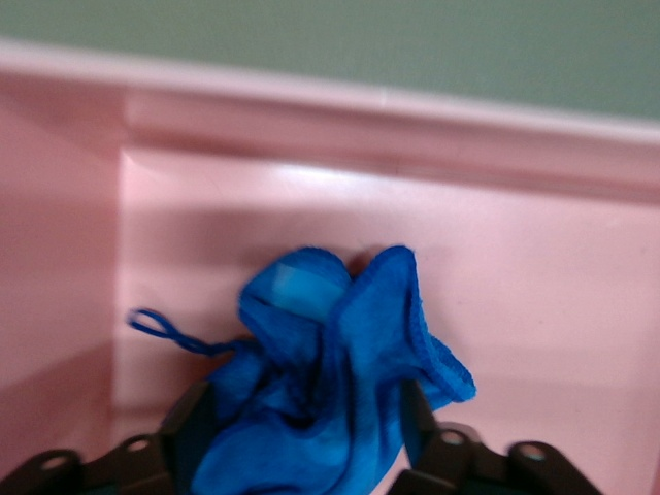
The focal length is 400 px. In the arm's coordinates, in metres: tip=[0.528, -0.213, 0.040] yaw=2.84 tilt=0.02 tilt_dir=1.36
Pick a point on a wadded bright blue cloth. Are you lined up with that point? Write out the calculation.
Wadded bright blue cloth: pixel (330, 387)
Where the gripper would land: (309, 364)
Gap right in the picture: about 0.010 m
Gap up in the picture: about -0.006 m
Picture right, in the arm's axes = (cos(yaw), sin(yaw)) = (cos(2.84), sin(2.84)) = (-0.955, 0.297)
Picture up, in the arm's axes = (-sin(yaw), cos(yaw)) = (-0.297, -0.955)
Move = gap right * picture right + gap up * picture up = 0.010 * (-0.955, 0.297) + (-0.006) * (-0.297, -0.955) = (-0.008, 0.009) m
Goal = tip + move = (0.528, -0.213) + (-0.008, 0.009) = (0.520, -0.204) m
Length of the move = sqrt((-0.008)^2 + 0.009^2) = 0.012 m
Lined up (within 0.02 m)? 0.012 < 0.02, so yes
